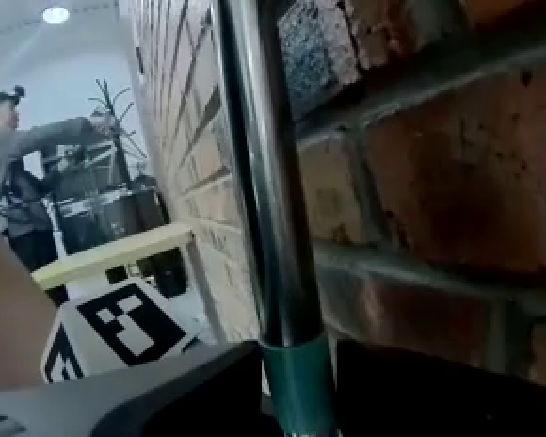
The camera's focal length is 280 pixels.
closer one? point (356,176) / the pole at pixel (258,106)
pole at pixel (258,106)
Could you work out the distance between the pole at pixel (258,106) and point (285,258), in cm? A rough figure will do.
5
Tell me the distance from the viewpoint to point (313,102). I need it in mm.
116
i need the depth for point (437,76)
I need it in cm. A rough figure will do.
6
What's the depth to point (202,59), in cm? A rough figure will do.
25
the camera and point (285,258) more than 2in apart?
yep
